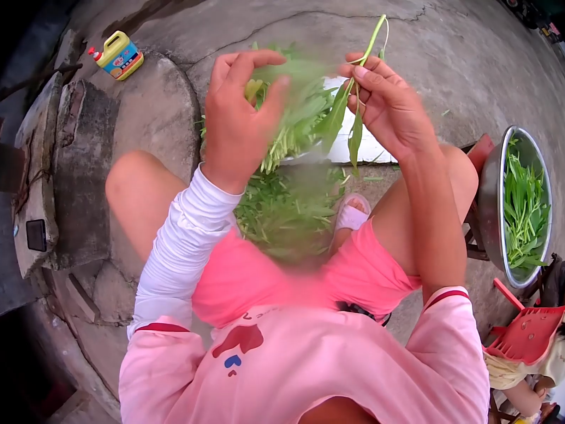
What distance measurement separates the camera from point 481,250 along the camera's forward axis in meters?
0.417

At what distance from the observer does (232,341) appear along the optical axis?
22.4cm

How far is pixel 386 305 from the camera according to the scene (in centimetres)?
35.1

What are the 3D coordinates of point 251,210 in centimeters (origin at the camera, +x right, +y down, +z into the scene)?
(-9.1, -0.4, 62.3)

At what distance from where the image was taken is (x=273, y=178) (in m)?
0.623

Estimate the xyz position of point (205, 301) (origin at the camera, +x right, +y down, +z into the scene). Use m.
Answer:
(-0.141, 0.159, 0.348)

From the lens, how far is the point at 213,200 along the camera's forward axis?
201 millimetres

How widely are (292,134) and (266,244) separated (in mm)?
320

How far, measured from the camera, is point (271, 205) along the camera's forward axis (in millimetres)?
618

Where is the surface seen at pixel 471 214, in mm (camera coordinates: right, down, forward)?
(472, 6, 390)

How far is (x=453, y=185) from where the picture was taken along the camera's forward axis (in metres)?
0.237

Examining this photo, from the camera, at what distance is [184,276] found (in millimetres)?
227

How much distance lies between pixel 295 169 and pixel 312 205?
120mm

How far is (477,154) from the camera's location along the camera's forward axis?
1.135ft

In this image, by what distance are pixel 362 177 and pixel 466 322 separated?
0.527 meters

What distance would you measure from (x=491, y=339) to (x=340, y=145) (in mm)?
1213

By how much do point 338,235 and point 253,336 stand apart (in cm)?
44.7
